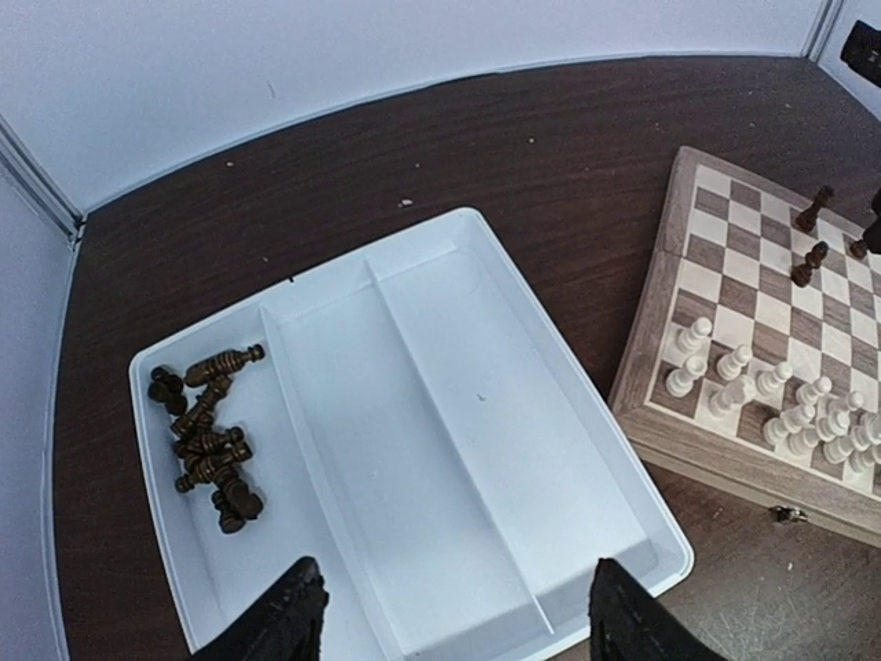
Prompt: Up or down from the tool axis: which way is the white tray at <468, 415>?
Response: down

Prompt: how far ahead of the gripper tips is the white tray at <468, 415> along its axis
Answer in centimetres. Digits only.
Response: 17.9

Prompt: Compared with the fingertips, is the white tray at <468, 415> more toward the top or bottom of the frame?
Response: top

